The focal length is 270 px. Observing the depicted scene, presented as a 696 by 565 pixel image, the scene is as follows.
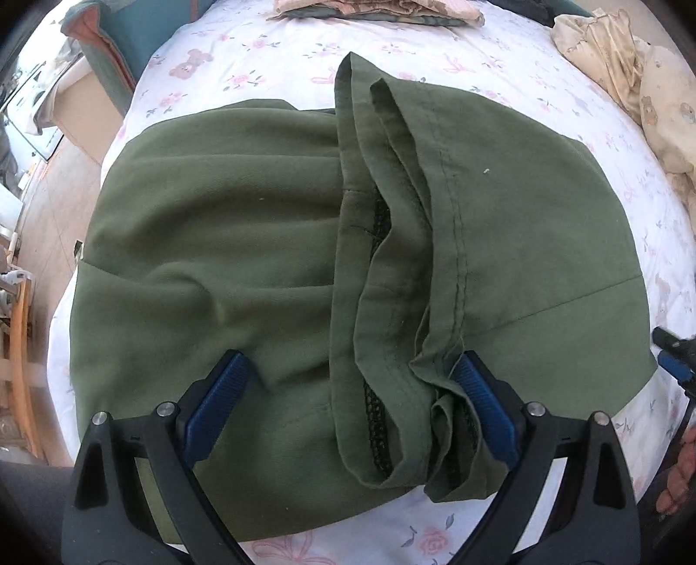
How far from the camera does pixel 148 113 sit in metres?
0.204

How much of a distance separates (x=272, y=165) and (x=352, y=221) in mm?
43

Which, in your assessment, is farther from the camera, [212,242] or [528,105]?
[528,105]

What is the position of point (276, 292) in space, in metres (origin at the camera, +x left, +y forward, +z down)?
(0.028, 0.100, 0.005)

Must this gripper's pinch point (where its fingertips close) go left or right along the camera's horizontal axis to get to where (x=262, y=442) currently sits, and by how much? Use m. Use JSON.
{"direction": "left", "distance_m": 0.035}

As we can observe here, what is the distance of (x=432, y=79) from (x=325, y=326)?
296 mm

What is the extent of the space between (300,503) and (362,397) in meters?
0.058

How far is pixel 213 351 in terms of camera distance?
0.099 metres

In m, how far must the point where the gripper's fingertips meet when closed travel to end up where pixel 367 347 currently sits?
0.037

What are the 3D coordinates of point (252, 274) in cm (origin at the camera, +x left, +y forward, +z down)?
(3.9, 10.3, -0.2)

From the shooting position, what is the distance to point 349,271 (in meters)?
0.102

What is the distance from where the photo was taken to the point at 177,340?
0.097 meters

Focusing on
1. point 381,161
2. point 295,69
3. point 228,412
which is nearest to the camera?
point 228,412

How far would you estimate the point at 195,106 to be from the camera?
20.6 centimetres

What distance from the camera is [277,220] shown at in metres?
0.112

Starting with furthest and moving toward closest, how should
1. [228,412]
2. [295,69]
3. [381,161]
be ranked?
[295,69]
[381,161]
[228,412]

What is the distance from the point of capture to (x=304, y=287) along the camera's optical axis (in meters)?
0.102

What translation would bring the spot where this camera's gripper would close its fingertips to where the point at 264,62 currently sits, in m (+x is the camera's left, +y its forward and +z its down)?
(0.103, 0.103, -0.298)

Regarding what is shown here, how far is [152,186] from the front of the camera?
101mm

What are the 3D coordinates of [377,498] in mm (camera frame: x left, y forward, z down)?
(-13, 89, 97)

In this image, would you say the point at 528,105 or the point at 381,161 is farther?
the point at 528,105

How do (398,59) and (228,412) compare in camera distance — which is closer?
(228,412)

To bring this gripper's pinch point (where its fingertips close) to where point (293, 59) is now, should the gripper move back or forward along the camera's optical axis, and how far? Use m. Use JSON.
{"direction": "forward", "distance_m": 0.104}

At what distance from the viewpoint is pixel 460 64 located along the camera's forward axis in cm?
24.8

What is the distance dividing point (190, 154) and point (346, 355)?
0.124 m

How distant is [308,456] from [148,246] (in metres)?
0.118

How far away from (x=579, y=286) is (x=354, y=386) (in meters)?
0.149
